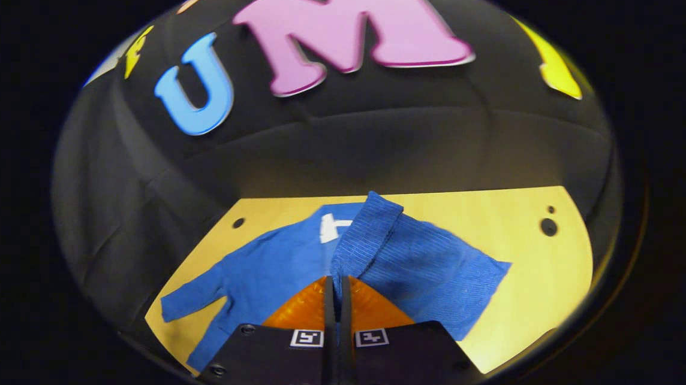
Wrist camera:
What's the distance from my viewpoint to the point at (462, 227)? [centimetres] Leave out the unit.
30.4

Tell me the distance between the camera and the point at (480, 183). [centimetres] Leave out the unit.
35.2

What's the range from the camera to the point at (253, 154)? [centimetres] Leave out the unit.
46.1

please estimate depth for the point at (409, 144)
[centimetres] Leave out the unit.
33.7

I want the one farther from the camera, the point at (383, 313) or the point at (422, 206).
point at (422, 206)

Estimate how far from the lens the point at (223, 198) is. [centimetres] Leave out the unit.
71.2

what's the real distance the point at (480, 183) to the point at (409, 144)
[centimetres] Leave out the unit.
19.9

